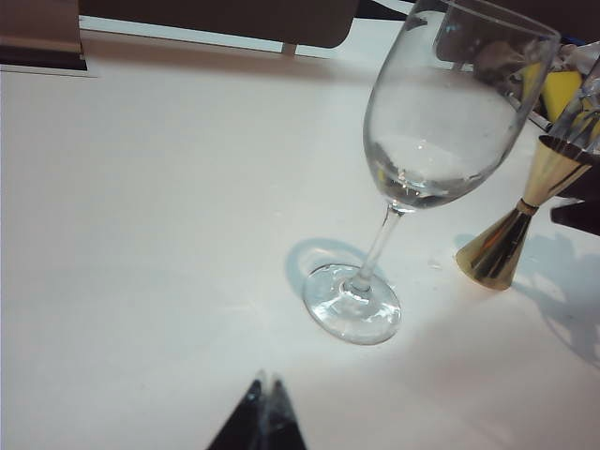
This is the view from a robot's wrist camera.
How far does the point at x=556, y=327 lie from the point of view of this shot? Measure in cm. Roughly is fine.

35 centimeters.

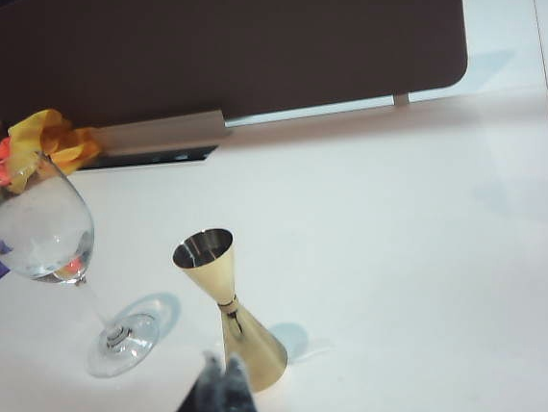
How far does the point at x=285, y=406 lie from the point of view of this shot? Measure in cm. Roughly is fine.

32 centimeters.

